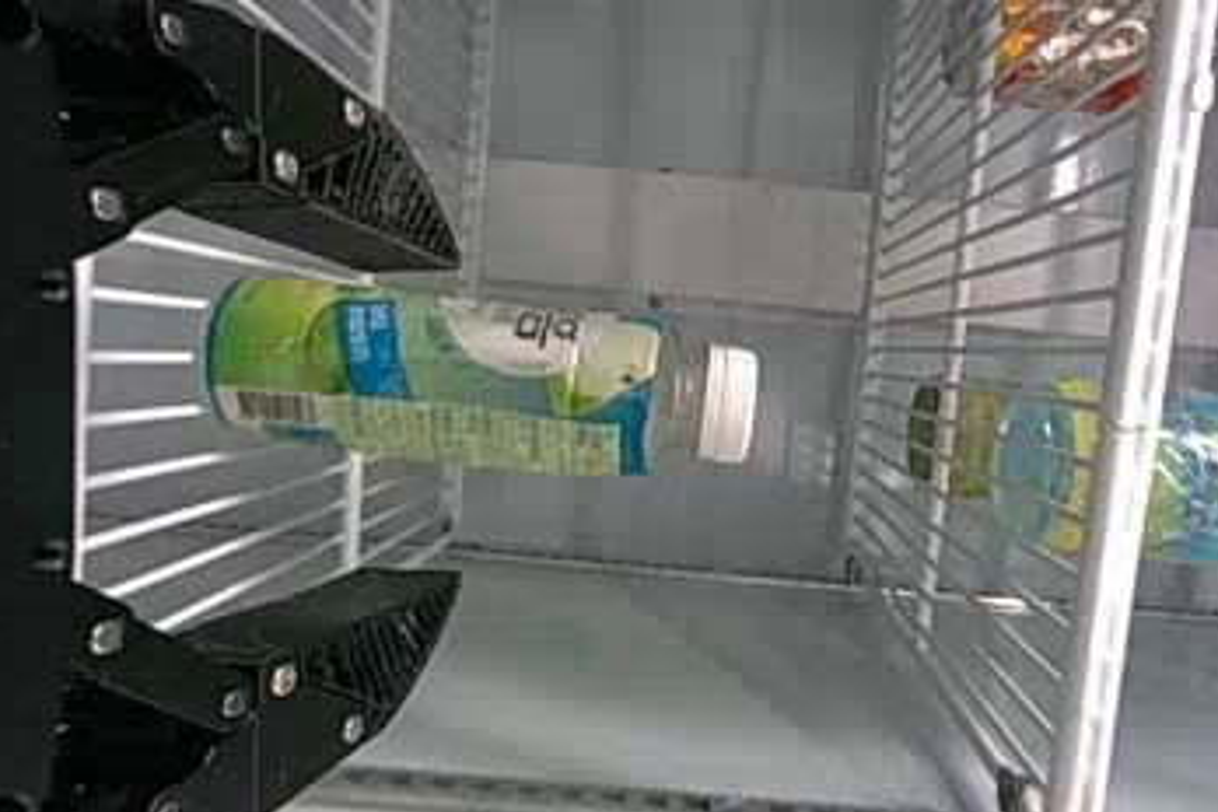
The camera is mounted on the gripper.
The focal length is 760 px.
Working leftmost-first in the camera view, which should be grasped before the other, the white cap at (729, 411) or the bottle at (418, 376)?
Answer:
The bottle.
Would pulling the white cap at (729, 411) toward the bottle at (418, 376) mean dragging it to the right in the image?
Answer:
No.
